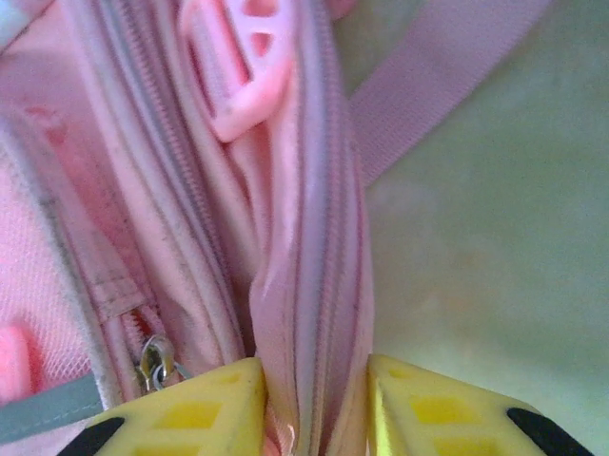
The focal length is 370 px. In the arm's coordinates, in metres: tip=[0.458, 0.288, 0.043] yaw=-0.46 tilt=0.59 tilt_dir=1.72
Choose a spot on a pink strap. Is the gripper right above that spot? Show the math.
Pink strap: pixel (455, 40)
Going straight down, the gripper lands at: (314, 373)
Error right in the picture ≈ 0.037 m
Error up in the picture ≈ 0.088 m
Picture right, in the arm's axes = (cos(yaw), sin(yaw)) = (cos(-0.46), sin(-0.46)) = (0.896, -0.444)
Picture up, in the arm's axes = (-sin(yaw), cos(yaw)) = (0.444, 0.896)
Move = error right · picture right + error up · picture up = 0.037 · (0.896, -0.444) + 0.088 · (0.444, 0.896) = (0.072, 0.062) m
Goal = tip + move = (0.458, 0.288) + (0.072, 0.062) = (0.530, 0.350) m
Distance to move = √(0.072² + 0.062²) = 0.095 m
Lined up (within 0.02 m)? 0.095 ≥ 0.02, so no
